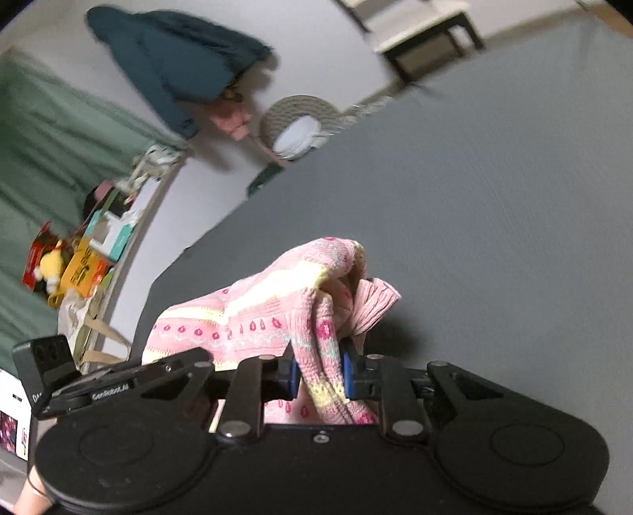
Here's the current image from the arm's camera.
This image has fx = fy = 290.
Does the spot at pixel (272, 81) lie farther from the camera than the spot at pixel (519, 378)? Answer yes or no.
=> yes
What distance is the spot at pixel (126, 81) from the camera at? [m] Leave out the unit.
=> 1.042
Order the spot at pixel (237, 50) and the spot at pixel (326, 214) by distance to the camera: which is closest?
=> spot at pixel (326, 214)
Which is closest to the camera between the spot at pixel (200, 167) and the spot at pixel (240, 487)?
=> spot at pixel (240, 487)
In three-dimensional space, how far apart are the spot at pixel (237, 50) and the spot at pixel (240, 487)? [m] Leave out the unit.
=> 1.535
